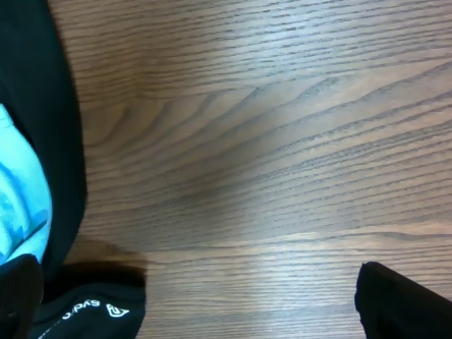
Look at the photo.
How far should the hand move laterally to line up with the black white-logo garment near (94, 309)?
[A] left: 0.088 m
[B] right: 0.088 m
A
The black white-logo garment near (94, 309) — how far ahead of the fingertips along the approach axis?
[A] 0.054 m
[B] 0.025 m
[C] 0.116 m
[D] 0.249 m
C
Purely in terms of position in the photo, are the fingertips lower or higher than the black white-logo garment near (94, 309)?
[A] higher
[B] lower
A
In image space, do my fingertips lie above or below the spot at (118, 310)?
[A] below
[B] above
B
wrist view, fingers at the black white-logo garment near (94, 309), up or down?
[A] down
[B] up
A
